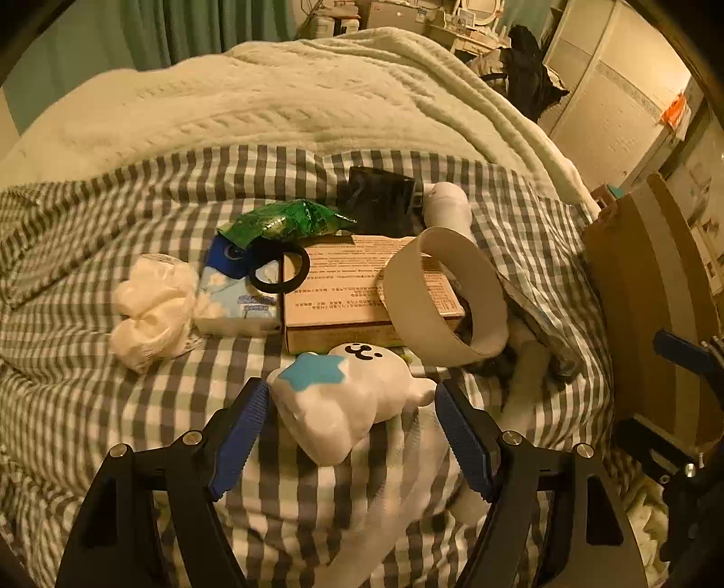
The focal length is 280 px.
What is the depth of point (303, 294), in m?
0.149
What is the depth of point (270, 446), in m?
0.119
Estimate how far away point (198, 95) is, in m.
0.279
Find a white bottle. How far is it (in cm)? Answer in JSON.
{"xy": [446, 204], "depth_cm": 21.0}
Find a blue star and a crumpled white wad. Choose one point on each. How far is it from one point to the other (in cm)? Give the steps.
Blue star: at (315, 370), depth: about 10.4 cm
Crumpled white wad: at (152, 308), depth: about 11.7 cm
Difference across the image: about 9.2 cm
Depth difference = 11.7 - 10.4 = 1.3 cm
Distance = sqrt(difference across the image^2 + depth difference^2) = sqrt(9.2^2 + 1.3^2) = 9.3 cm
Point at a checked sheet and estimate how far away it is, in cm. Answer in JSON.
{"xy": [136, 407], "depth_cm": 11.4}
